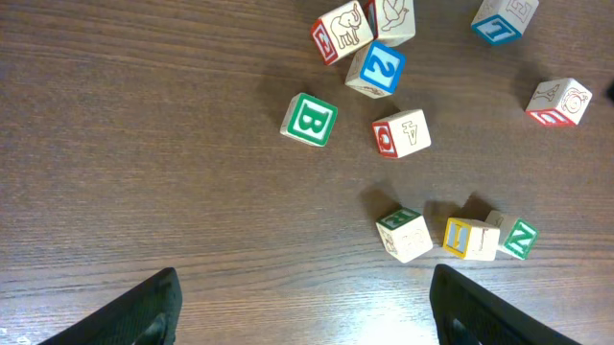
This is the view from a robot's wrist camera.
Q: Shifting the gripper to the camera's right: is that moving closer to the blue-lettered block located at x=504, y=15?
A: yes
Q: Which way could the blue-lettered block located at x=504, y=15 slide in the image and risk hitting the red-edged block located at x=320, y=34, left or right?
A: left
